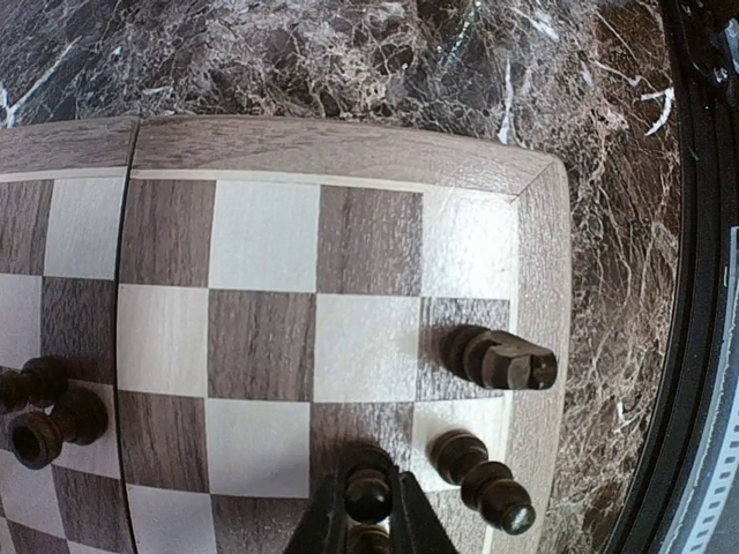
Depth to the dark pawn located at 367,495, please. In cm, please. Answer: 7.8 cm
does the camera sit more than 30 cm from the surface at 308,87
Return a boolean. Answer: false
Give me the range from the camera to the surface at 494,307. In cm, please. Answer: 11.6 cm
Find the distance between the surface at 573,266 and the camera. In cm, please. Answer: 14.9 cm
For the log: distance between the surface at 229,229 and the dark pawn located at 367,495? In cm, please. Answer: 7.7 cm
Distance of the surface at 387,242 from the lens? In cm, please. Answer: 11.2 cm
